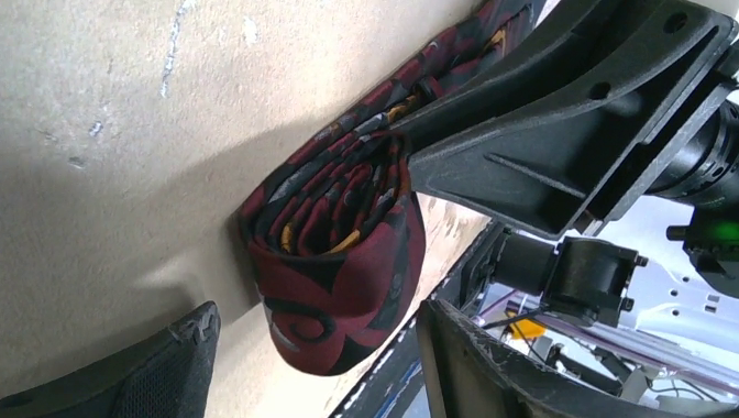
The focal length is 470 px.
I need the actual distance from pixel (304, 245) to pixel (244, 120), not the on-screen one. Use cm. Tell me briefly. Pixel (304, 245) and pixel (244, 120) sit about 4.3 centimeters from each other.
I need the actual distance from pixel (487, 44) to pixel (715, 74), not the on-screen one. Use cm. Tell me briefly. Pixel (487, 44) and pixel (715, 74) sit about 14.3 centimeters from each other.
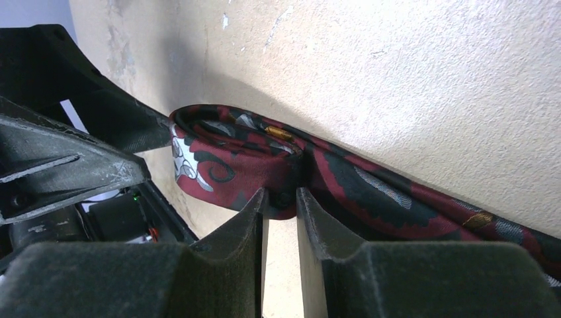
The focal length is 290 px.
I need the actual distance from pixel (26, 191) to pixel (61, 185), not the on-screen one. Use cm. Tell me briefly. Pixel (26, 191) and pixel (61, 185) sit about 2.3 centimeters from each other.
I need the actual distance from pixel (201, 107) to pixel (350, 54), not the on-screen one. Use cm. Tell me briefly. Pixel (201, 107) and pixel (350, 54) sit about 10.0 centimeters from each other.
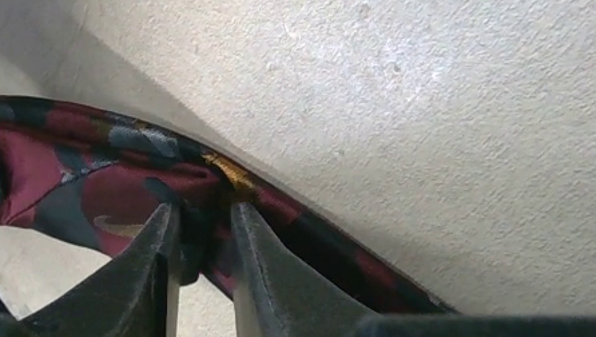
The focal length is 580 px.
I need the actual distance from pixel (124, 211) to pixel (35, 210), not the on-screen one. Use cm. Tell me briefly. Pixel (124, 211) and pixel (35, 210) sit about 2.7 centimeters from each other.
I need the actual distance from pixel (465, 186) to pixel (408, 143), not the on-screen one. Use cm. Tell me briefly. Pixel (465, 186) and pixel (408, 143) sit about 1.4 centimeters from each other.
